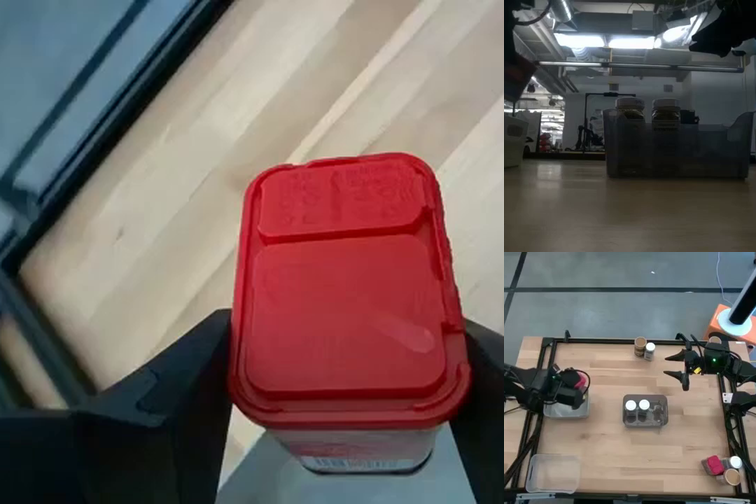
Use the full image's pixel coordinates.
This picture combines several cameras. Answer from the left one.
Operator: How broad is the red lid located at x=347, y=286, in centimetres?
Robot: Close to 4.7 cm.
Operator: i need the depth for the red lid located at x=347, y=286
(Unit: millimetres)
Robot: Roughly 97 mm from the viewpoint.
